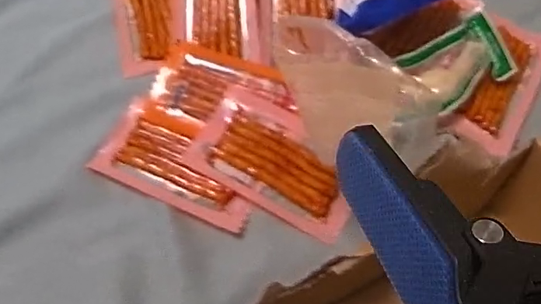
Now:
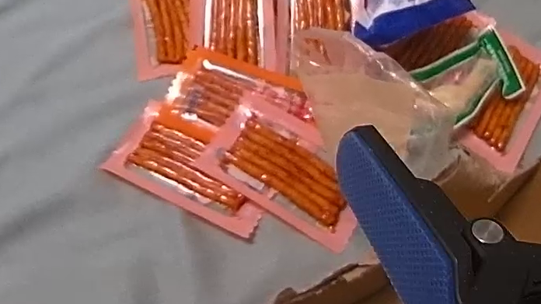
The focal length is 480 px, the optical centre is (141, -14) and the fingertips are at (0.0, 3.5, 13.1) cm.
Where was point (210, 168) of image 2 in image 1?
[196, 163]
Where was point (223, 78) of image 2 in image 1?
[207, 73]
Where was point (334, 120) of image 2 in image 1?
[317, 109]
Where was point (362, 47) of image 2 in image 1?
[342, 34]
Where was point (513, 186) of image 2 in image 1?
[507, 169]
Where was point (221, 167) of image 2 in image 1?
[208, 162]
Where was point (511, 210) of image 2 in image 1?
[505, 194]
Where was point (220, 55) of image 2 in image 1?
[203, 49]
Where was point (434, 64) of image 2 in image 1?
[421, 48]
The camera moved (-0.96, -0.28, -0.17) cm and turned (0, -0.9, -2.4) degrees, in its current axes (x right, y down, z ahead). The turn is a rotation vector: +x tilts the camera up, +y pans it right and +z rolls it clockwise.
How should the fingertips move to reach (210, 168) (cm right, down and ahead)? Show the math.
Same point in image 1: (196, 163)
Lens distortion: too large to triangulate
Depth ≈ 29.6 cm
Right of the camera ≈ 4.5 cm
Down from the camera ≈ 11.9 cm
Offset = (right, down, depth) - fingertips = (4.5, 11.9, 29.6) - (0.0, 3.5, 13.1) = (4.5, 8.4, 16.5) cm
Is that point where the fingertips would close? no
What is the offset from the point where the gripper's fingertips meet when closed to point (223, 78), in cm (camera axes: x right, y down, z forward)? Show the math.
Same point in image 1: (207, 73)
Lens distortion: too large to triangulate
Depth ≈ 34.1 cm
Right of the camera ≈ 5.9 cm
Down from the camera ≈ 6.7 cm
Offset = (right, down, depth) - fingertips = (5.9, 6.7, 34.1) - (0.0, 3.5, 13.1) = (5.9, 3.2, 21.0) cm
Is that point where the fingertips would close? no
